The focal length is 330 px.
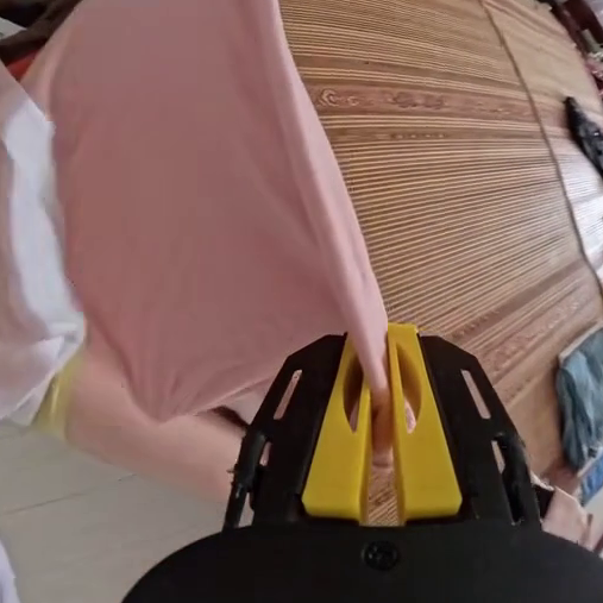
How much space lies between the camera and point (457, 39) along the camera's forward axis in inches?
26.98

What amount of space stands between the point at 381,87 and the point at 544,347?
0.66 meters

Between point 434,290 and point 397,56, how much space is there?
1.705 feet

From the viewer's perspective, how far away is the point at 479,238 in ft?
1.98

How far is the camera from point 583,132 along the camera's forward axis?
0.84 metres

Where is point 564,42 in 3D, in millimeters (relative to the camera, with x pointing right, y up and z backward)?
(1237, 1349, -1028)

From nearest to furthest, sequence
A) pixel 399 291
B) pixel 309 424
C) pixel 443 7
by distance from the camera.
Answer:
pixel 309 424 < pixel 399 291 < pixel 443 7

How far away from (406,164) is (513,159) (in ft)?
1.23

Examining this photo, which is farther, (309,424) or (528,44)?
(528,44)

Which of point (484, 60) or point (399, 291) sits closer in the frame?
point (399, 291)

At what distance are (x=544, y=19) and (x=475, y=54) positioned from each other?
1.00 metres

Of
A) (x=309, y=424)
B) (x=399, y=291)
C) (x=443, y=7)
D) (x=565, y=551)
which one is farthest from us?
(x=443, y=7)

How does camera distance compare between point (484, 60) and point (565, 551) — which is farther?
point (484, 60)

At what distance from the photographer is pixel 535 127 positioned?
0.75m

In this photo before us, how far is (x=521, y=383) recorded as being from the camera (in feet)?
1.85

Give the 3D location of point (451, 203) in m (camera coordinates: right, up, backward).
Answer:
(0.283, 0.191, -0.588)

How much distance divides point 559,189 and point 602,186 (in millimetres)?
415

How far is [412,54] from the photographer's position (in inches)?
24.14

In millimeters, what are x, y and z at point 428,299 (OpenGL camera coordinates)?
(213, 3, -539)

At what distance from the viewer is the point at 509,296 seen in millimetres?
611

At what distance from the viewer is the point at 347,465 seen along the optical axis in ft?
0.22

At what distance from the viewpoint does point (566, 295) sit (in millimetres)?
682

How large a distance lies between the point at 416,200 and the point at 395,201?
0.165ft
